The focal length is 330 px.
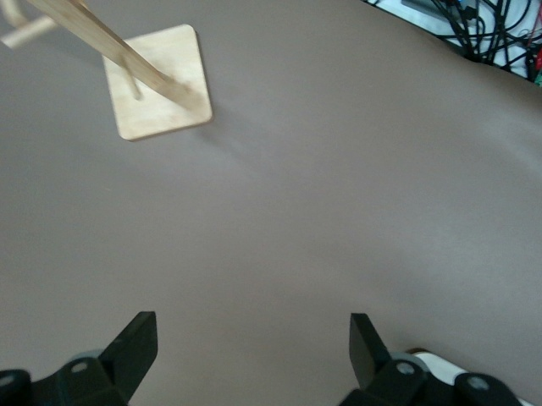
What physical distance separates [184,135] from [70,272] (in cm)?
31.4

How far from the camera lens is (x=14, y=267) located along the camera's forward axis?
0.58 meters

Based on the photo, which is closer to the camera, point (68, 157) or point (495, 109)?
point (495, 109)

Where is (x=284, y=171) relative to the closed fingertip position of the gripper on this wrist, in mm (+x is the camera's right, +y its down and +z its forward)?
(29, -120, 372)

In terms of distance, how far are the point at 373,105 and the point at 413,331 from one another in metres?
0.37

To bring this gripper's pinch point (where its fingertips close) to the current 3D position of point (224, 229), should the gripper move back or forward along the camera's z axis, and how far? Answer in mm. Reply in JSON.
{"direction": "forward", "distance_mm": 383}

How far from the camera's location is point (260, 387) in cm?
55.1

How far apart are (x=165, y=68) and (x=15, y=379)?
53.1cm

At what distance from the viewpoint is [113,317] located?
1.865 ft

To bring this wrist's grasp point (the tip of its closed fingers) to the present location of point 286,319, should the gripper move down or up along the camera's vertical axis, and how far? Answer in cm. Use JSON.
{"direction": "down", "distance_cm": 12.5}

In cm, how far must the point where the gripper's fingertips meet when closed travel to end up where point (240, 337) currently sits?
42.0

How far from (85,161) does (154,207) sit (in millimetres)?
146

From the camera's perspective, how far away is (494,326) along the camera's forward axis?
51.7 centimetres

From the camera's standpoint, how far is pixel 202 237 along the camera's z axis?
55.1cm

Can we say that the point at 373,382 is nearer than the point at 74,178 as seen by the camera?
Yes

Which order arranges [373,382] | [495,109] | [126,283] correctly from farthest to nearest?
1. [126,283]
2. [495,109]
3. [373,382]

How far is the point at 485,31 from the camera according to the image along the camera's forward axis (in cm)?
49.8

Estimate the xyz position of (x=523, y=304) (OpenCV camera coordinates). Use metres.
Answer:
(0.394, 0.154, 0.512)

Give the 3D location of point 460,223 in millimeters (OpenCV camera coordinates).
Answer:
(296, 27, 516)

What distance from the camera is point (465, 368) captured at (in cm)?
52.3

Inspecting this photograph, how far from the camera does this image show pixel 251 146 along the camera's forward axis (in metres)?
0.54

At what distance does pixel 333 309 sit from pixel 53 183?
527 mm

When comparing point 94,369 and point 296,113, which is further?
point 296,113

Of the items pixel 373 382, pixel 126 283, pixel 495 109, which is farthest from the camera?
pixel 126 283

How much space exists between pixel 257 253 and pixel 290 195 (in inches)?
4.32

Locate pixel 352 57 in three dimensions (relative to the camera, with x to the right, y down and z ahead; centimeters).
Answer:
(12.6, -23.9, 52.2)

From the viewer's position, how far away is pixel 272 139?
1.759 feet
